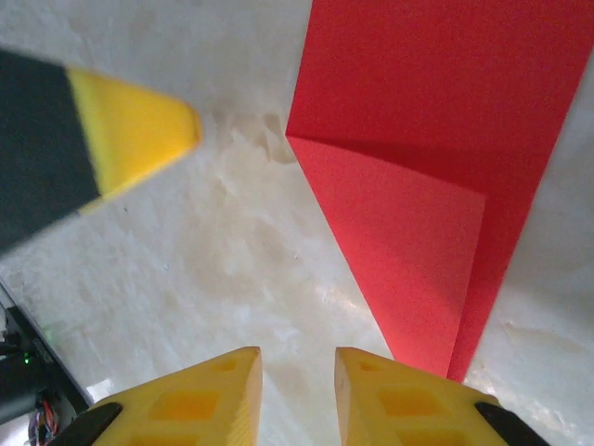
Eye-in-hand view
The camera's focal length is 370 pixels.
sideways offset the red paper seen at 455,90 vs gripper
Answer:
5.1 centimeters right
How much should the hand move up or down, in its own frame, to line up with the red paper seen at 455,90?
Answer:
6.1 centimeters up
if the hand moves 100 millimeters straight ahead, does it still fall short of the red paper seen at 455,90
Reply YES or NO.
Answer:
NO
